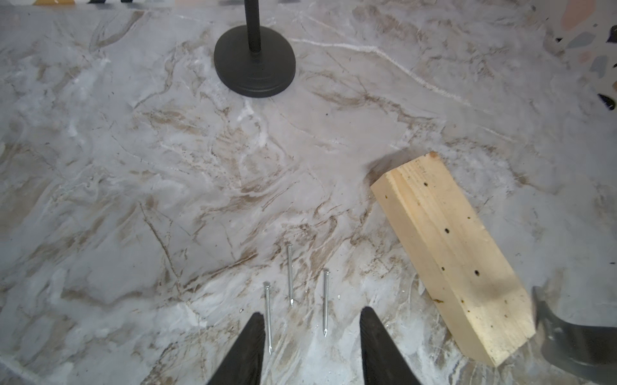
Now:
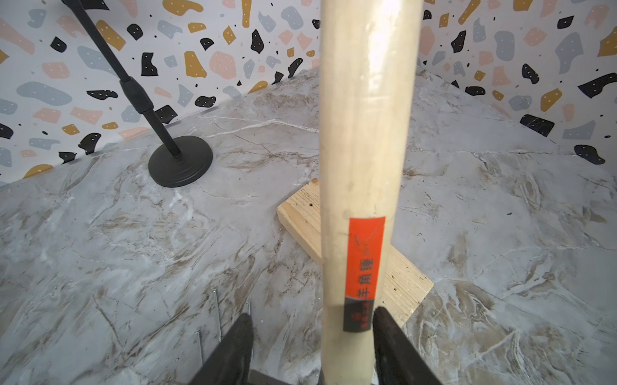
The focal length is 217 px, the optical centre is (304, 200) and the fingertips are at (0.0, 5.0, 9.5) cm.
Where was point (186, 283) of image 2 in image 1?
[255, 225]
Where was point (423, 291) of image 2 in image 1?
[533, 328]
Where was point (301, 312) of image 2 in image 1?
[383, 300]
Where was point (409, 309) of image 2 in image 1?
[517, 342]
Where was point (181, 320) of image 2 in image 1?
[248, 268]
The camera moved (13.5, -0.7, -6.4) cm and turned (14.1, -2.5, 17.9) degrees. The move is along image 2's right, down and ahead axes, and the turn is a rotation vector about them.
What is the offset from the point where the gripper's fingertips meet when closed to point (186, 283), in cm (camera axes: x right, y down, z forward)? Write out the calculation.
Match in image 1: (255, 225)
Lens distortion: small
Without the rotation = (255, 225) rotated by (-14.1, 2.5, -17.9) degrees = (281, 294)
Parallax in x = 281 - 186 = 95 px
Pixels from centre = 281 - 304 = -23 px
Depth = (focal length * move right - pixels from centre * move ahead) / parallax = (217 * 13.5 - (-23) * (-6.4)) / 95 = (2929.5 - 147.2) / 95 = 2782.3 / 95 = 29.3 cm
Right of the camera ~ -15.9 cm
Down from the camera ~ 10.5 cm
From the fingertips = (right, down, depth) - fingertips = (-15.9, 10.5, 29.3) - (0.0, 5.0, 9.5) = (-15.9, 5.5, 19.8) cm
Between the fingers? no
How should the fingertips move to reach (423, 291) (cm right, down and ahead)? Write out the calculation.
Match in image 1: (533, 328)
Lens distortion: small
Without the rotation = (533, 328) rotated by (-14.1, 2.5, -17.9) degrees = (638, 319)
Parallax in x = 638 - 423 = 215 px
Pixels from centre = 638 - 304 = 334 px
Depth = (focal length * move right - pixels from centre * move ahead) / parallax = (217 * 13.5 - 334 * (-6.4)) / 215 = (2929.5 - (-2137.6)) / 215 = 5067.1 / 215 = 23.6 cm
Right of the camera ~ 12.9 cm
Down from the camera ~ 9.3 cm
From the fingertips = (right, down, depth) - fingertips = (12.9, 9.3, 23.6) - (0.0, 5.0, 9.5) = (12.9, 4.3, 14.1) cm
Between the fingers? no
